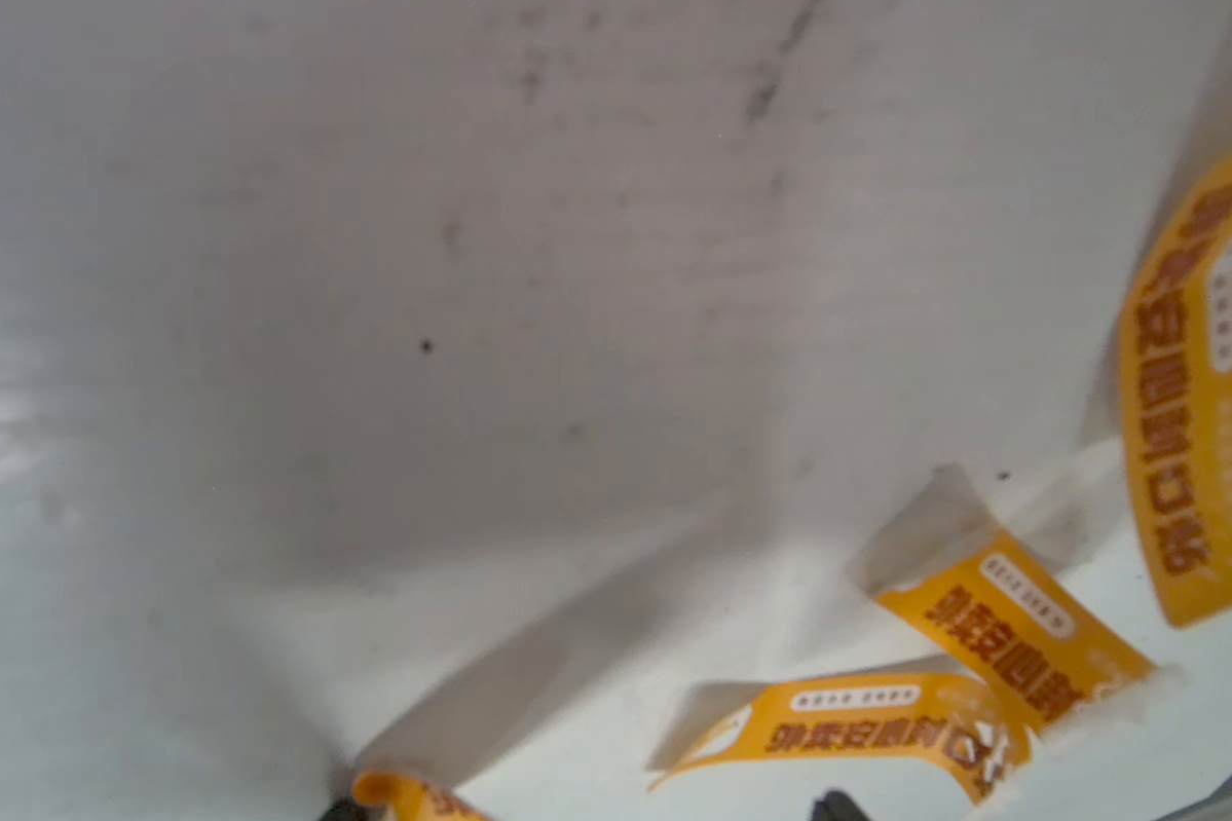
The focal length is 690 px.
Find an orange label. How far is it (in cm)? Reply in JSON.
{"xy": [992, 607], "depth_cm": 11.4}
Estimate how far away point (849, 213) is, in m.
0.064
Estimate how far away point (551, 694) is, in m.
0.092
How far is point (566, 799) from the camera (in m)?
0.110
